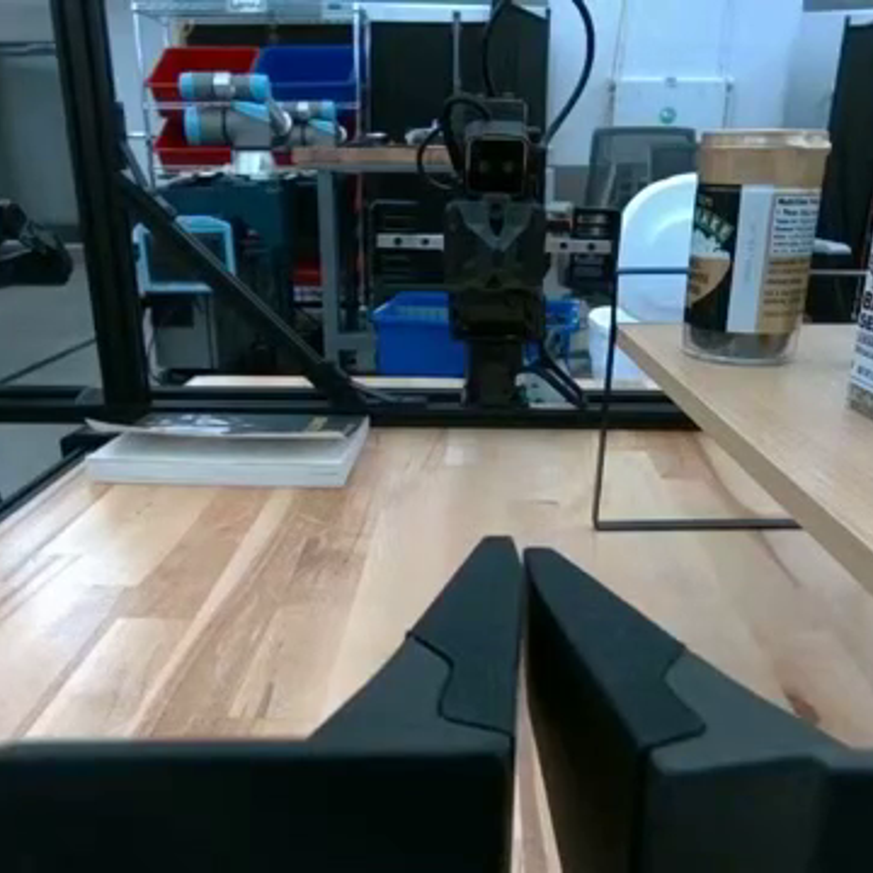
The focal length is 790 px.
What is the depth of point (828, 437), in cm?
29.1
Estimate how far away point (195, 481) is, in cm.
63.3
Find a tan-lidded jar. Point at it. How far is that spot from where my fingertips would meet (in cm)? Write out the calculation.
Where the fingertips would meet: pixel (525, 579), depth ≈ 10.9 cm
Tan-lidded jar: pixel (760, 166), depth ≈ 36.4 cm
Forward = object depth - fingertip depth = 36.4 - 10.9 = 25.5 cm
Right of the fingertips ≈ 13.4 cm
Down from the fingertips ≈ -14.8 cm
Total distance = √(forward² + right² + down²) = √(25.5² + 13.4² + (-14.8)²) = 32.4 cm
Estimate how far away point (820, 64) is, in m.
4.690
